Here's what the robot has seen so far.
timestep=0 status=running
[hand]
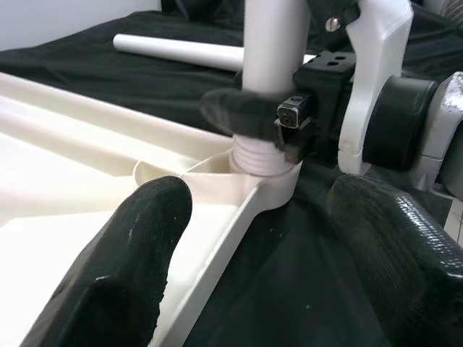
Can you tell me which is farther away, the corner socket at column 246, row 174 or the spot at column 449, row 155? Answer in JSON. {"answer": "corner socket at column 246, row 174"}
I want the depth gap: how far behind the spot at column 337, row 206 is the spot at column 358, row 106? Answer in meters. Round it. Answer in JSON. {"answer_m": 0.03}
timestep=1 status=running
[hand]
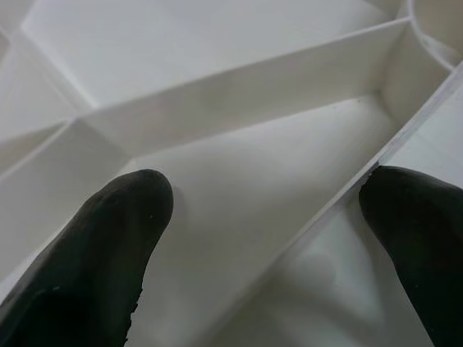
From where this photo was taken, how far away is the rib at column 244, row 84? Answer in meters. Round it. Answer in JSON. {"answer_m": 0.10}
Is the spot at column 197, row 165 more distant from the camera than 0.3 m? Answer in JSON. {"answer": false}
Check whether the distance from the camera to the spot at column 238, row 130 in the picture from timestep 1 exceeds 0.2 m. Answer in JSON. {"answer": false}
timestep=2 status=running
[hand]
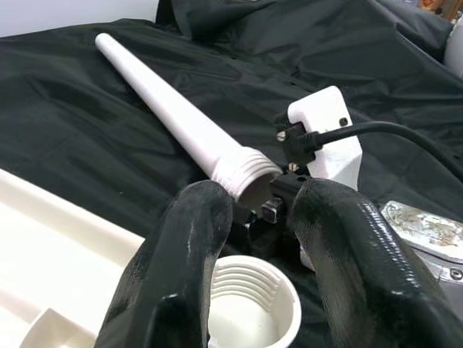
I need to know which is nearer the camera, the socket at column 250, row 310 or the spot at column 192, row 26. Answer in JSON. {"answer": "socket at column 250, row 310"}
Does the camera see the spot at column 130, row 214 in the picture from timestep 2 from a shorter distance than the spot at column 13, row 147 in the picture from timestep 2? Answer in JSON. {"answer": true}
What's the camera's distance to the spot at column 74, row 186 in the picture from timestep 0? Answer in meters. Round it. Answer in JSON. {"answer_m": 0.20}
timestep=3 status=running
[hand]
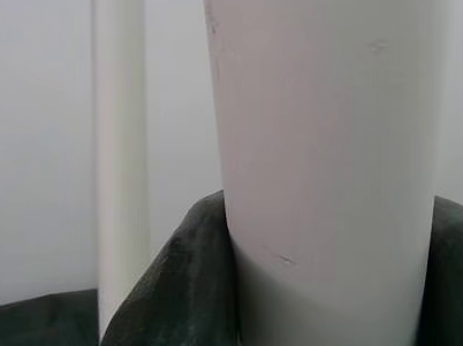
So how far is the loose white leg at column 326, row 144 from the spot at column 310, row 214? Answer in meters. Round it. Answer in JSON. {"answer_m": 0.01}
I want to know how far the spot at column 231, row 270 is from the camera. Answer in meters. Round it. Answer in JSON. {"answer_m": 0.07}
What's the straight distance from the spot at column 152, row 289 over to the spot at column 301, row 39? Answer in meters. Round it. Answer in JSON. {"answer_m": 0.04}
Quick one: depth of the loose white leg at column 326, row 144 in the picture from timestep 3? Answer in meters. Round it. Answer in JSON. {"answer_m": 0.06}
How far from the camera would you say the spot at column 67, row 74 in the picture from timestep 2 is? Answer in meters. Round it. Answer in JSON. {"answer_m": 0.37}
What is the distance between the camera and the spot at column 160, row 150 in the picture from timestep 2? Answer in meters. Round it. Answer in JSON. {"answer_m": 0.30}
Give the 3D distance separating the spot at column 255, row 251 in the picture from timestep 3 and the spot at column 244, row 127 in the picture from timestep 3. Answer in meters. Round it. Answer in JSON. {"answer_m": 0.02}
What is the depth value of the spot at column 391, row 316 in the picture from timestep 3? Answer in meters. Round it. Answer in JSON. {"answer_m": 0.07}
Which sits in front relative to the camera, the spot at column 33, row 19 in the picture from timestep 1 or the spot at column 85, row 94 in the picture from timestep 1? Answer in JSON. {"answer": "spot at column 85, row 94 in the picture from timestep 1"}
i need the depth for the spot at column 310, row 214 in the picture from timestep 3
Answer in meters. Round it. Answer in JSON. {"answer_m": 0.06}
